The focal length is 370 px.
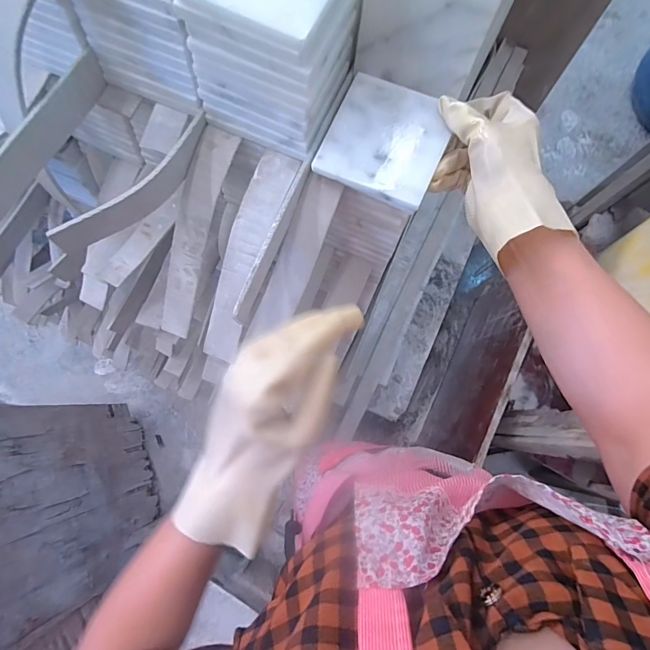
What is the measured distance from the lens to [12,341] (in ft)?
4.30

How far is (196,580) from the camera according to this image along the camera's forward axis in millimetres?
280

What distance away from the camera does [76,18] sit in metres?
0.32

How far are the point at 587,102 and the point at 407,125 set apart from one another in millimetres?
1749

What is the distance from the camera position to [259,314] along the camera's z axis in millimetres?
381

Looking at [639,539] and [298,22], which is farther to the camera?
[298,22]

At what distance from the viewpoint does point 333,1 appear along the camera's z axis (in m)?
0.28

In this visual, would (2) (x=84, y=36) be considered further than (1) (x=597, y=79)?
No

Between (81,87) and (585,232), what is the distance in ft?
4.06

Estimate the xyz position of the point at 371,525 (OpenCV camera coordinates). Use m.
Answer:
(0.029, 0.123, 0.224)

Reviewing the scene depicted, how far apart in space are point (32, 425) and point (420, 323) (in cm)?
101.0

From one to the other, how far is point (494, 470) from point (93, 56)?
4.403ft

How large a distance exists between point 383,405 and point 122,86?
2.784 ft

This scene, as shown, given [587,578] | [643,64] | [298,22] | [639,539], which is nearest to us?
[587,578]

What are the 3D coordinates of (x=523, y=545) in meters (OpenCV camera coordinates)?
(0.112, 0.125, 0.207)

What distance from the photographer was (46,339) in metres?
1.32

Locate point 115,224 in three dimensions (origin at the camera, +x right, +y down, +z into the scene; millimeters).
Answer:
(-185, -88, 330)

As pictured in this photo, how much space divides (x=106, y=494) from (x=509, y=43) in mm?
1618

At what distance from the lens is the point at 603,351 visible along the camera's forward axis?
26.6 centimetres

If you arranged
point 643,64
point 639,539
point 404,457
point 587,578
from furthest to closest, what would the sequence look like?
1. point 643,64
2. point 404,457
3. point 639,539
4. point 587,578

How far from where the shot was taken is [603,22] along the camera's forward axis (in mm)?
1603

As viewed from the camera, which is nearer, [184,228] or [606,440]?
[606,440]

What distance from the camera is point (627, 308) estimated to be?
10.33 inches
